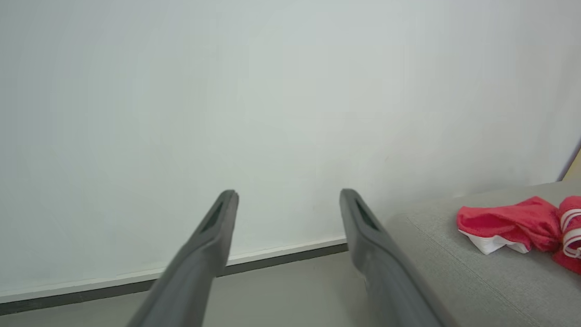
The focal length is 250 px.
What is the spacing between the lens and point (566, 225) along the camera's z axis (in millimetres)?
405

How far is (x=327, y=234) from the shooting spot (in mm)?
857

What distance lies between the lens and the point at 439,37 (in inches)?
27.31

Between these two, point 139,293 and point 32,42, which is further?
point 139,293

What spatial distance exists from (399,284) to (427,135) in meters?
0.878

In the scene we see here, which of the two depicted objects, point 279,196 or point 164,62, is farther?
point 279,196

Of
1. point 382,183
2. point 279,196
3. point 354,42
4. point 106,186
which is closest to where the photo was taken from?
point 106,186

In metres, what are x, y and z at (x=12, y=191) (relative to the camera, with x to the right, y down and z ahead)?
(-0.566, 0.055, 0.471)

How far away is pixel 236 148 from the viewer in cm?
61.6

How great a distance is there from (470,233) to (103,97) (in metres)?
0.742

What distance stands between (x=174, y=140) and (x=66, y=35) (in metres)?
0.253

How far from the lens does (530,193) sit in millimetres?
674

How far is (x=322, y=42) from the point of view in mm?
588

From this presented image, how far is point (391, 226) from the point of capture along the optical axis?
1.996 feet

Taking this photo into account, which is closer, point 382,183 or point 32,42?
point 32,42

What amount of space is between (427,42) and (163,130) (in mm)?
700

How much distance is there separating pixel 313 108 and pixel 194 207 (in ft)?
1.289

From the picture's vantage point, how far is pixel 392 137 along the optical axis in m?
0.780

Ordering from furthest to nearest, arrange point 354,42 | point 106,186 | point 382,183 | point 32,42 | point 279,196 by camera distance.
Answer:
point 382,183 → point 279,196 → point 354,42 → point 106,186 → point 32,42

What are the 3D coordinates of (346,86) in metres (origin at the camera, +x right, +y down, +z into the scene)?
(0.143, -0.195, 0.656)

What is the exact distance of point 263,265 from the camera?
800mm

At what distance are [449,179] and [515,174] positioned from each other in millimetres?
441

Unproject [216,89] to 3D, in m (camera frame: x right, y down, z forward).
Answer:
(-0.158, -0.158, 0.545)
